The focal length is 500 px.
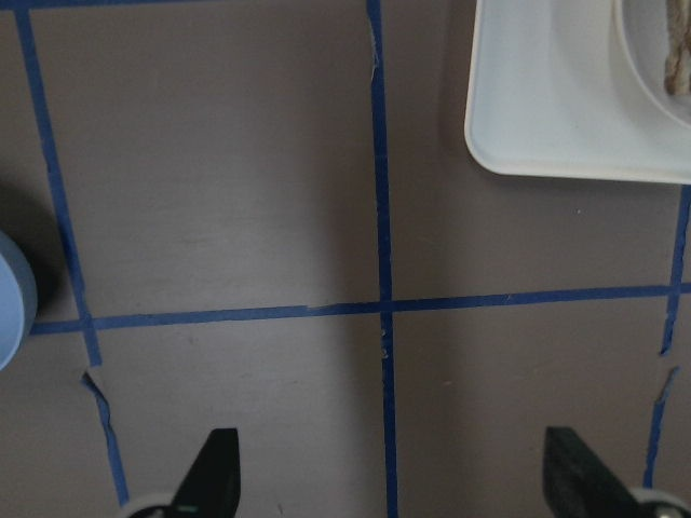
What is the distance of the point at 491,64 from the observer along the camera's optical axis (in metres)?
0.358

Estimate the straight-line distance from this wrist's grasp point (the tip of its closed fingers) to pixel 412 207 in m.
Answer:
0.248

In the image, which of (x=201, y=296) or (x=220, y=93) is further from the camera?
(x=201, y=296)

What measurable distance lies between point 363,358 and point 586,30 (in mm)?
298

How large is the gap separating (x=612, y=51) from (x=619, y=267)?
0.164m

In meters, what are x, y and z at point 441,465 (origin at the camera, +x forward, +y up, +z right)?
(0.447, -0.183, 0.083)

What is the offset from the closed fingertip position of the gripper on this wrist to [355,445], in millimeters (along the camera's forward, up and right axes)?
(277, -104, -6)

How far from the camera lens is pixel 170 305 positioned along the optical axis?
39.7 cm

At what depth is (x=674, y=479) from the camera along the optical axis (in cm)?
45.7

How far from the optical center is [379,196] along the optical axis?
382 millimetres

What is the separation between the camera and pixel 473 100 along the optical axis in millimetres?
362

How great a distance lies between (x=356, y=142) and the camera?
37.0cm

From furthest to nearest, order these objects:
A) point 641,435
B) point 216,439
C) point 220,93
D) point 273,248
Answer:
1. point 641,435
2. point 273,248
3. point 220,93
4. point 216,439

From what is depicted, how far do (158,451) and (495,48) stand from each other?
421mm

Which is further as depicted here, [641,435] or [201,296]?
[641,435]

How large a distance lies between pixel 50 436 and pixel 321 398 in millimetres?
231

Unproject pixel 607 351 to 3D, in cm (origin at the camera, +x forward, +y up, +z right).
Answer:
(41.9, -7.6, 21.7)

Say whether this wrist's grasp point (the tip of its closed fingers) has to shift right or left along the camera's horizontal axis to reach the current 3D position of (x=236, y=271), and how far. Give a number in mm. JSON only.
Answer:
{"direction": "left", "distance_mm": 100}

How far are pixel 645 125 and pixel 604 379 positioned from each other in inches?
8.23

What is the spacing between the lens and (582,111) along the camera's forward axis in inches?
14.55

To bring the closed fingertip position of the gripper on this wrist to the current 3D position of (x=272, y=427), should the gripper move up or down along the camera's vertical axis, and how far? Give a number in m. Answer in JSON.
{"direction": "down", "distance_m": 0.086}

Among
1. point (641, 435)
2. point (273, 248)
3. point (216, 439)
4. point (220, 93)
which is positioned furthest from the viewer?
point (641, 435)

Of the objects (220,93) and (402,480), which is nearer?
(220,93)

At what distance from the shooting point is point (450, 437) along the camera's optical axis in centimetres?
43.9

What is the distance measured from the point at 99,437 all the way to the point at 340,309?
0.767 feet

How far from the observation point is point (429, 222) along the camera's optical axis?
0.388m

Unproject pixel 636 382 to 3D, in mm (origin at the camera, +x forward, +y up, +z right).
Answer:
(427, -104, 246)
